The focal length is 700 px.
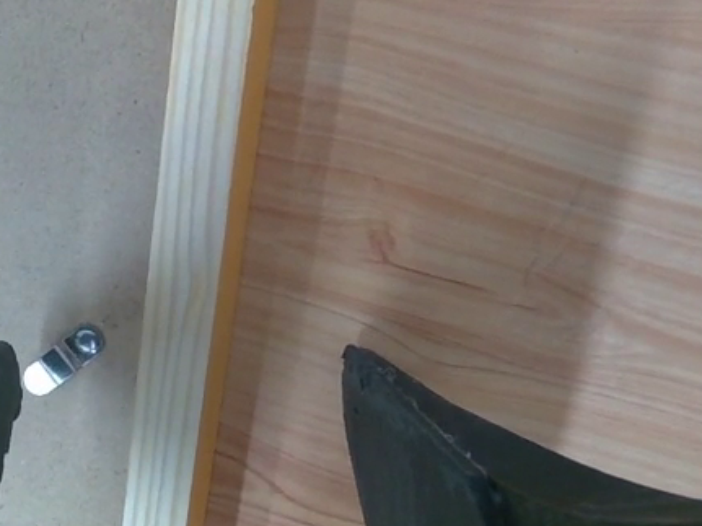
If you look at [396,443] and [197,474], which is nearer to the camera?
[396,443]

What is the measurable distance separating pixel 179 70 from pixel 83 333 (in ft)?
0.206

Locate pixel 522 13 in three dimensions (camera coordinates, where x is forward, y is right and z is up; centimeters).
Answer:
(13.6, 3.0, 4.5)

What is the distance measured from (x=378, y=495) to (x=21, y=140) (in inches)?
4.01

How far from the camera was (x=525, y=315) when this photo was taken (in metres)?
0.149

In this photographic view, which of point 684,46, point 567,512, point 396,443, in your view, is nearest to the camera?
point 567,512

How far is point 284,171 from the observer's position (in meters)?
0.146

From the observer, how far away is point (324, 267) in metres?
0.150

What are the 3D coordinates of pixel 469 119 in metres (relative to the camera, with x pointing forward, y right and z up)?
(0.141, 0.022, 0.027)

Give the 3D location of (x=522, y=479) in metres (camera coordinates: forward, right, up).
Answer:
(0.080, 0.018, -0.023)

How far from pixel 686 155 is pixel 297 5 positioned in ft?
0.250

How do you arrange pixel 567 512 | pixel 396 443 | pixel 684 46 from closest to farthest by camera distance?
pixel 567 512 < pixel 396 443 < pixel 684 46

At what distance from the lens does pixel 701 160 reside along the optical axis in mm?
139

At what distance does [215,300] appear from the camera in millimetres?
135

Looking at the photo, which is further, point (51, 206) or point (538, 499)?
point (51, 206)

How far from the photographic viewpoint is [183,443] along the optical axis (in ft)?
0.470

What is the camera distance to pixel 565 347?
0.149 meters

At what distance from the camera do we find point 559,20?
136 mm

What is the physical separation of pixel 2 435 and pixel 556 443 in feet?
0.368

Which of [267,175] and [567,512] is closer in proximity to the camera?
[567,512]

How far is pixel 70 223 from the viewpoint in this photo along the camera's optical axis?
144 millimetres

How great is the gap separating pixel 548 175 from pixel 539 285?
0.071ft
